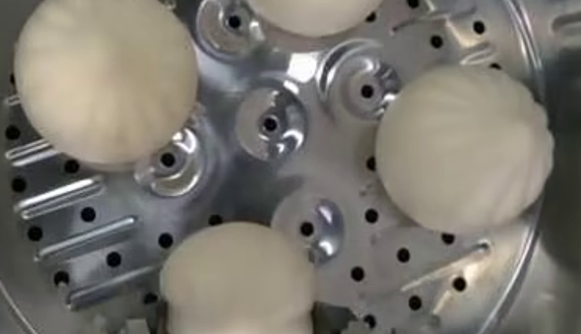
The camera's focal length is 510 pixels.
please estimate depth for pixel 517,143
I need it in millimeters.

The camera is 219 mm from pixel 517,143.

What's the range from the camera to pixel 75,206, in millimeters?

Roughly 219 mm.

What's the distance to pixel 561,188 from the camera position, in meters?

Approximately 0.258 m.

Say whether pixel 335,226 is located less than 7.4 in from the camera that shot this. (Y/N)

N.

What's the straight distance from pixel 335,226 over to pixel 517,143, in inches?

It comes to 3.3 in.

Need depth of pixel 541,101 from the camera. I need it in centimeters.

It's 27.0 cm away.

